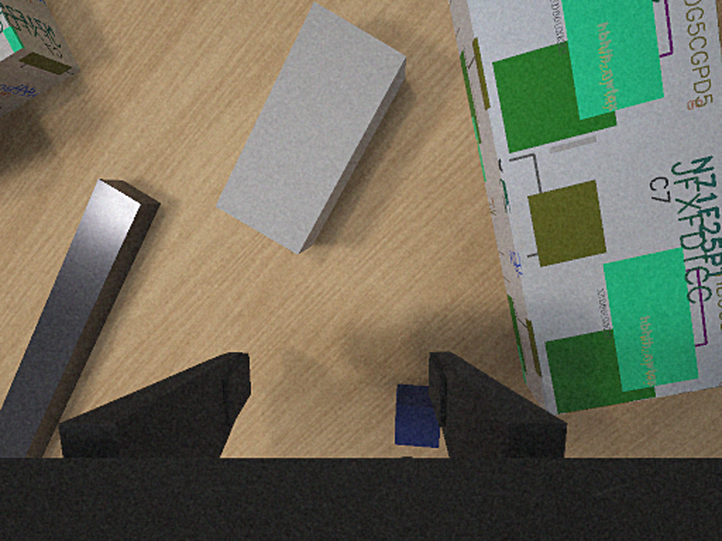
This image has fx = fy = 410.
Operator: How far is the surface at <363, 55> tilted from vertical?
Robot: 90°
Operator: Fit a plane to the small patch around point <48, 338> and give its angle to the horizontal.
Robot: 0°
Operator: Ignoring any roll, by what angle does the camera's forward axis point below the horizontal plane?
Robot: 78°
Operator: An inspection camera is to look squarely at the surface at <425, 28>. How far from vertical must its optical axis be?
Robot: 0°
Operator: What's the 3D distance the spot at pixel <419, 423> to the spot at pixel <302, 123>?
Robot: 133 millimetres
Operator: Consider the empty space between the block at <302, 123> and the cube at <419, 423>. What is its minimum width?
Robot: 77 millimetres
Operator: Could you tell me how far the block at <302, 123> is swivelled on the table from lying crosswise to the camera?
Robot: 60°
